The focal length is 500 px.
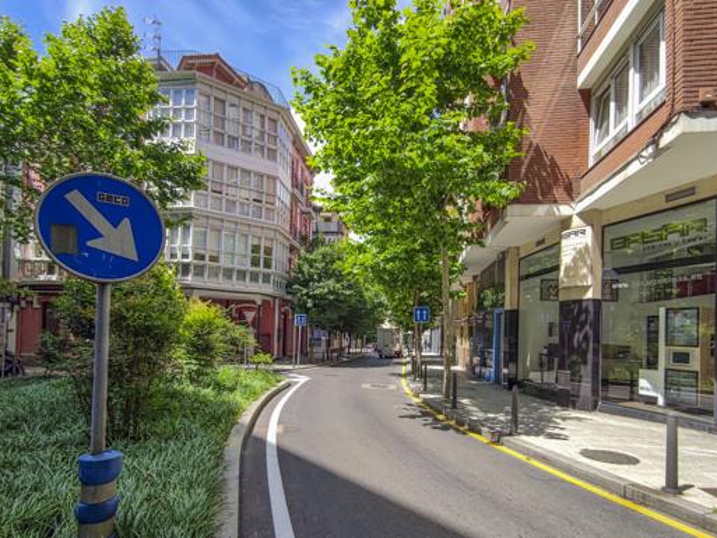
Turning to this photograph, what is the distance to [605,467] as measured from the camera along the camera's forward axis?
6.66 metres

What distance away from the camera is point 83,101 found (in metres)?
15.8

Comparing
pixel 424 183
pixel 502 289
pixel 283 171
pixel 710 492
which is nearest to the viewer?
pixel 710 492

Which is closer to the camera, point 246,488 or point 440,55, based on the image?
point 246,488

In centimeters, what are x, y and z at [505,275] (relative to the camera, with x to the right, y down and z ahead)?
(543, 26, 1841)

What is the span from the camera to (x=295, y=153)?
4258 centimetres

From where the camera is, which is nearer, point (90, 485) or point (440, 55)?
point (90, 485)

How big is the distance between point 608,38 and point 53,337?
1210 cm

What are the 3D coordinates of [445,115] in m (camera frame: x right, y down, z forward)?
(2.07, -3.67, 11.86)

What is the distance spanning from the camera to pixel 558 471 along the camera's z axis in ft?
22.4

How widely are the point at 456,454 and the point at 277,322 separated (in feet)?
94.8

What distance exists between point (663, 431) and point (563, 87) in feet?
28.2

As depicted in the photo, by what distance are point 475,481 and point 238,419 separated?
4.77m

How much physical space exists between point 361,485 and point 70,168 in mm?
14915

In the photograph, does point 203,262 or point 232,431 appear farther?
point 203,262

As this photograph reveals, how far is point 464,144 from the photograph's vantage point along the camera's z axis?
11238mm

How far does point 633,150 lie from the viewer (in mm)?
9328

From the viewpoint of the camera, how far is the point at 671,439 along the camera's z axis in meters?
5.65

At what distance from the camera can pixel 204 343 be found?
13.1 meters

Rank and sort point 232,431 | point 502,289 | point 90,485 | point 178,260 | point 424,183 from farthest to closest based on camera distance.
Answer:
point 178,260 > point 502,289 > point 424,183 > point 232,431 > point 90,485

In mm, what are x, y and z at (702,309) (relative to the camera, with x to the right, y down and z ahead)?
(6904, 813, 9995)

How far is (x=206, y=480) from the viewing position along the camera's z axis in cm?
506

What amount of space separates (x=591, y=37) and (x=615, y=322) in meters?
6.88
